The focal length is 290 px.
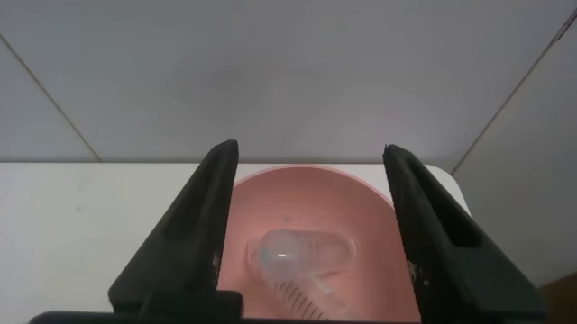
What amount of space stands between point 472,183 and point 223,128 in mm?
301

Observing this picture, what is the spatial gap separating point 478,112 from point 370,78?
0.112 metres

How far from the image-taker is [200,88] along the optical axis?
0.245 metres

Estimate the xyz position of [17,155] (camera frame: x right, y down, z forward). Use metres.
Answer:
(-0.291, -0.011, 0.314)

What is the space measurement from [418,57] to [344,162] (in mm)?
133

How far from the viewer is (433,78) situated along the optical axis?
0.237 metres

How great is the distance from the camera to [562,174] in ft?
1.104

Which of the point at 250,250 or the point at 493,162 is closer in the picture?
the point at 250,250

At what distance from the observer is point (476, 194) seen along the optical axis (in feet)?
1.220

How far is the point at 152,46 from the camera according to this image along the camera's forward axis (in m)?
0.214

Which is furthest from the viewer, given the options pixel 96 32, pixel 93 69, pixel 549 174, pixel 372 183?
pixel 549 174

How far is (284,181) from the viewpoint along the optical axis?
0.760 ft

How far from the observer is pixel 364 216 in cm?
22.4

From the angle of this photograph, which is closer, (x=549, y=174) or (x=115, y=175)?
(x=115, y=175)

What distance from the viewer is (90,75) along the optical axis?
23.4 cm

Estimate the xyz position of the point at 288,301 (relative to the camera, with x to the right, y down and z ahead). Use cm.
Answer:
(0.2, 10.5, 22.4)

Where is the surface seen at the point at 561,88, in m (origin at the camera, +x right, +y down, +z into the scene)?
(0.230, -0.064, 0.243)

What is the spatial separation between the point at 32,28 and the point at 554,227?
25.86 inches

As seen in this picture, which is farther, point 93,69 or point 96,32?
point 93,69

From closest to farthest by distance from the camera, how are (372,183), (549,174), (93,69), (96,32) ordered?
(96,32), (93,69), (372,183), (549,174)

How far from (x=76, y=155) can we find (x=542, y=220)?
62.0cm

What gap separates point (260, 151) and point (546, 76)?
256 millimetres

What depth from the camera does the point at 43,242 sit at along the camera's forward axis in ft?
0.862
